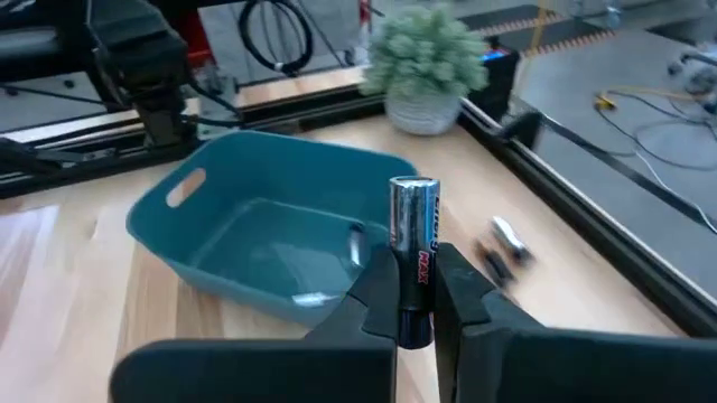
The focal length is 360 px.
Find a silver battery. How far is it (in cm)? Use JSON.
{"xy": [413, 256], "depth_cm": 9.6}
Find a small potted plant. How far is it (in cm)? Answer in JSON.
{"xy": [428, 61], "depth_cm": 38.3}
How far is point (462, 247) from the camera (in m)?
0.328
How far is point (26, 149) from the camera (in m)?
0.403
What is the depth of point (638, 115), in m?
2.047
